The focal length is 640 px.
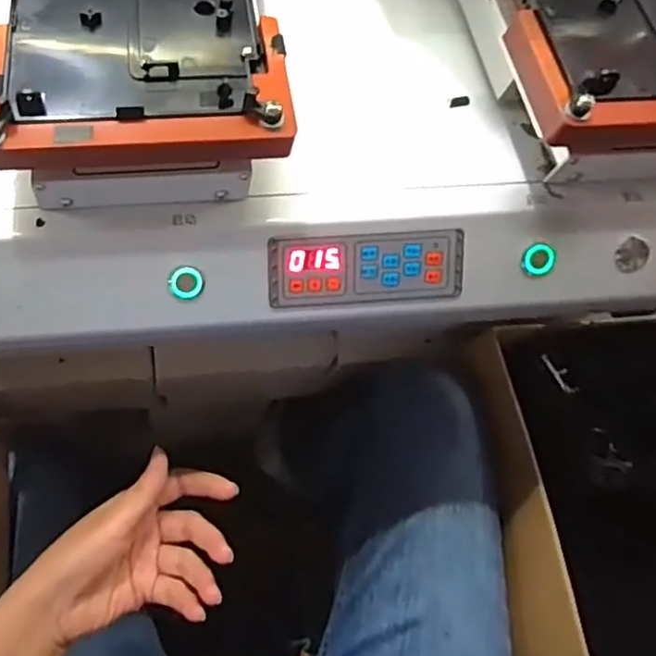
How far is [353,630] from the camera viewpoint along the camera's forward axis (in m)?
0.625

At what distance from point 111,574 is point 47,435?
37.9 cm

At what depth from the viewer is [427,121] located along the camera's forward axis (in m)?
0.415

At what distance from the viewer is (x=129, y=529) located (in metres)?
0.461

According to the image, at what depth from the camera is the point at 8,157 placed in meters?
0.287

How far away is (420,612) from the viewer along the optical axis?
0.604 meters

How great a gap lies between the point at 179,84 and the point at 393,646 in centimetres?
49.3

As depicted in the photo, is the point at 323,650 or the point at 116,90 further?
the point at 323,650

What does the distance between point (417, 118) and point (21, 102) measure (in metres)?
0.250

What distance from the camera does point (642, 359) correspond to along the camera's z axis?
69.9 centimetres

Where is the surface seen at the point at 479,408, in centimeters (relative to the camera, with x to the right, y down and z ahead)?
(13.5, 6.5, 68.0)

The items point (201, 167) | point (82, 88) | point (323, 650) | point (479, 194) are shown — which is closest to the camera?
point (82, 88)

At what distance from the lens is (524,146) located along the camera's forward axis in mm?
423

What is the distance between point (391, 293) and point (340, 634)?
363 millimetres

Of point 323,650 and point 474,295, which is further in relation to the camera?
point 323,650

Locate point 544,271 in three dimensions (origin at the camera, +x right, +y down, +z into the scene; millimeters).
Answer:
(126, -40, 421)

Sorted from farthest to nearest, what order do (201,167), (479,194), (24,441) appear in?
(24,441) > (479,194) > (201,167)

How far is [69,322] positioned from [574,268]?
31.4 cm

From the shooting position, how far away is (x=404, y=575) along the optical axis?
0.614 m

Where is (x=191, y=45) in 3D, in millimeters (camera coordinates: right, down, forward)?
(-73, -154, 318)

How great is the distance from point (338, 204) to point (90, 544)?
0.929 ft

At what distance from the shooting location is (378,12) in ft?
1.427

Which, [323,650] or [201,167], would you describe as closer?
[201,167]
